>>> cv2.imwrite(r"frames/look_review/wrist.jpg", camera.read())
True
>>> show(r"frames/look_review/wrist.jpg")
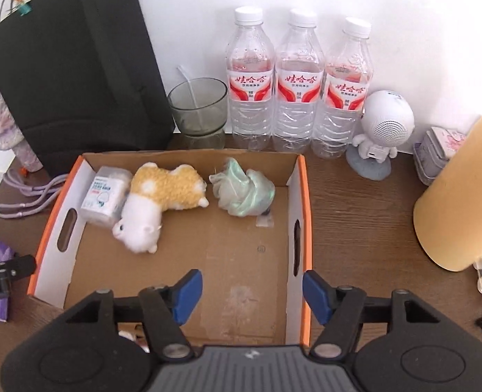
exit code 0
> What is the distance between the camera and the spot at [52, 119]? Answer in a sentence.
The z-distance from the camera to the spot at [52, 119] is 303 mm.
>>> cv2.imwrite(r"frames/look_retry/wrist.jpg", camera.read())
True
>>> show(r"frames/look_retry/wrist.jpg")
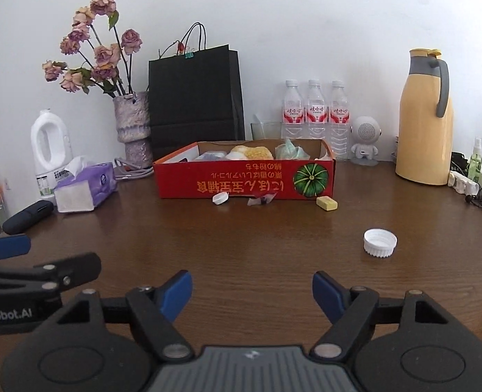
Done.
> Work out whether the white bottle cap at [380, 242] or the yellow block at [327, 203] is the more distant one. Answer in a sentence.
Of the white bottle cap at [380, 242] and the yellow block at [327, 203], the one sitting further away is the yellow block.
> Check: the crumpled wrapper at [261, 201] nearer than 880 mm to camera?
Yes
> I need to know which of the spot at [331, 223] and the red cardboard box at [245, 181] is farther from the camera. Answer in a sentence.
In this photo, of the spot at [331, 223] and the red cardboard box at [245, 181], the more distant one is the red cardboard box at [245, 181].
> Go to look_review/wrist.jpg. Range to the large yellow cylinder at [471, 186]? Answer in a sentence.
The camera sees the large yellow cylinder at [471, 186] at a depth of 206 mm.
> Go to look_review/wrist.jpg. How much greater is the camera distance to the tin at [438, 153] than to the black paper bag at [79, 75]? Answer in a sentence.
Relative to the black paper bag at [79, 75], the tin at [438, 153] is further back by 81 mm.
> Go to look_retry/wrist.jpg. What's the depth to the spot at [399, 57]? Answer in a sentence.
From where the picture was taken, the spot at [399, 57] is about 562 mm away.
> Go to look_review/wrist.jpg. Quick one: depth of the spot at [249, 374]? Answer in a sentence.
The spot at [249, 374] has a depth from the camera of 46 mm.
